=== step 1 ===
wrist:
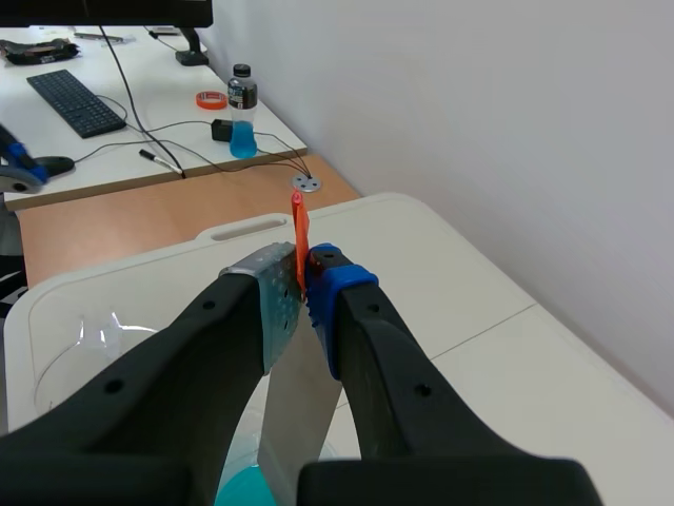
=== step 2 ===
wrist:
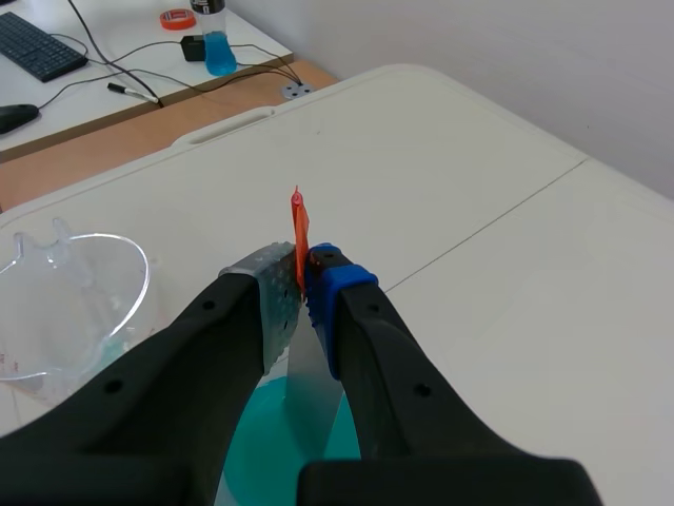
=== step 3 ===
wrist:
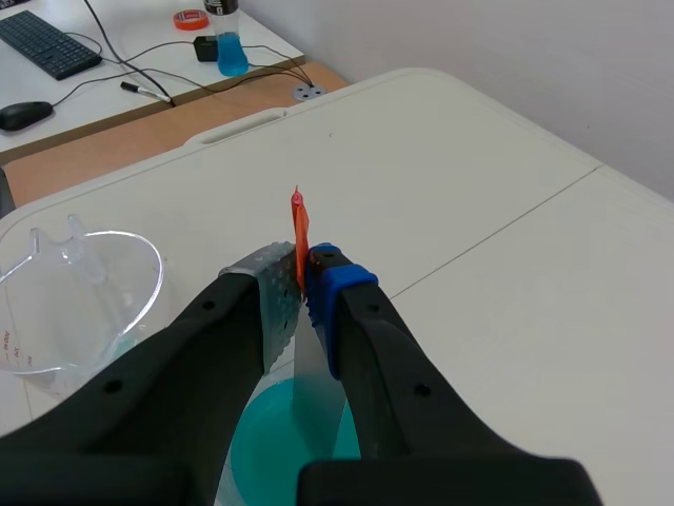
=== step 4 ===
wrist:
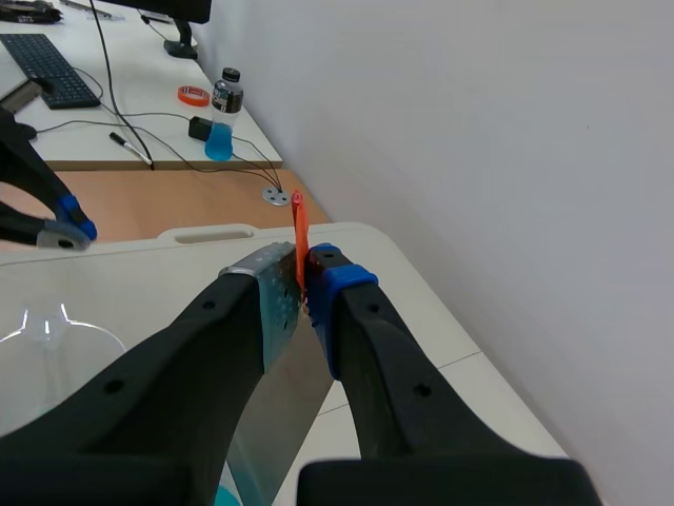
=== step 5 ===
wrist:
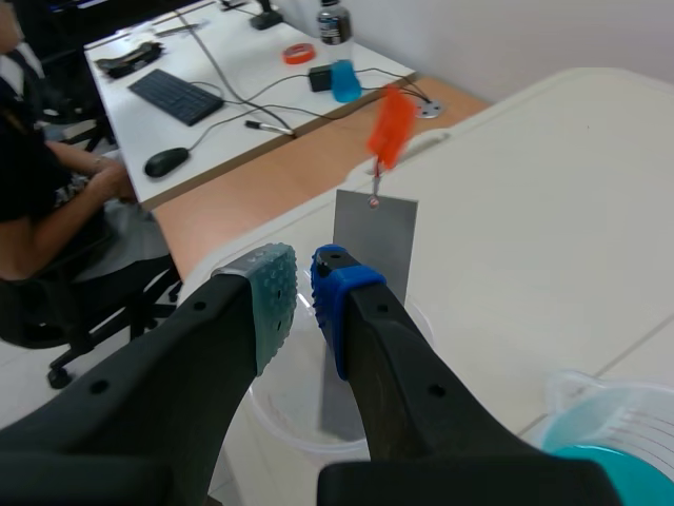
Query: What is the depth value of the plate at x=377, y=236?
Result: 21.4 cm
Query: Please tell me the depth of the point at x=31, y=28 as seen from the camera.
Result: 167.1 cm
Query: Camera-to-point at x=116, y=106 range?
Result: 114.1 cm
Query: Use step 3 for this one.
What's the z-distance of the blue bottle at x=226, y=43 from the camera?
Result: 88.4 cm
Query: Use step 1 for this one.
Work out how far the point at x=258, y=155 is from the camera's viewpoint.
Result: 104.7 cm
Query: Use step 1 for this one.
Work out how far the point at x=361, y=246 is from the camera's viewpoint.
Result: 54.8 cm
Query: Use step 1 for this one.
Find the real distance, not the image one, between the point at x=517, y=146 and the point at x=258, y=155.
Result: 64.5 cm
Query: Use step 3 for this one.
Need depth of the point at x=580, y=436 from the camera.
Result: 25.4 cm
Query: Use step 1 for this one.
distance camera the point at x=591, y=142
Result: 53.6 cm
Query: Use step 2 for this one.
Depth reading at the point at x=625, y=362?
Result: 28.4 cm
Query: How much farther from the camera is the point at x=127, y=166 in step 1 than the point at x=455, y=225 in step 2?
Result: 57.4 cm
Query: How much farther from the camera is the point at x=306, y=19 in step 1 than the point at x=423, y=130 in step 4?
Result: 23.7 cm
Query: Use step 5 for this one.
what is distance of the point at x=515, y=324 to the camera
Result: 28.7 cm
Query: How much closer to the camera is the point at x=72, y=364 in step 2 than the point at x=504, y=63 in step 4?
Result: 33.0 cm
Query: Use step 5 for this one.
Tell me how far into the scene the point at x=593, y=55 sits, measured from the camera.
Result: 61.1 cm
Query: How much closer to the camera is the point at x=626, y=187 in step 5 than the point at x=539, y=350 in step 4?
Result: 26.7 cm
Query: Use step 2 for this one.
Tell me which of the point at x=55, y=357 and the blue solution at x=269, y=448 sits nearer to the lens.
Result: The blue solution at x=269, y=448
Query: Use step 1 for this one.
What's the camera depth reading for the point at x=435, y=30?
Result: 68.8 cm
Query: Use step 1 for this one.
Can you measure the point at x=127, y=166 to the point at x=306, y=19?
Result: 54.5 cm
